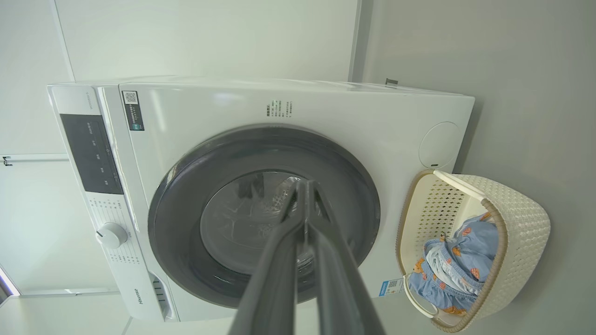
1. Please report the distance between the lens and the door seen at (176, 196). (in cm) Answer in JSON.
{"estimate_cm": 40.5}
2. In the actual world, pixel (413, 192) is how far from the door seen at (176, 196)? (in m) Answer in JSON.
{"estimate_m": 0.482}
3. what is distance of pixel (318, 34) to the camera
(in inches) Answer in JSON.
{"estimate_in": 35.4}
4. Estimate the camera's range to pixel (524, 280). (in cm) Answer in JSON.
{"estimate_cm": 35.4}
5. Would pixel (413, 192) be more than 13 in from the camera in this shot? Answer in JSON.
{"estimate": true}
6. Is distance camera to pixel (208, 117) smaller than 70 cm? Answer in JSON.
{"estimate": true}
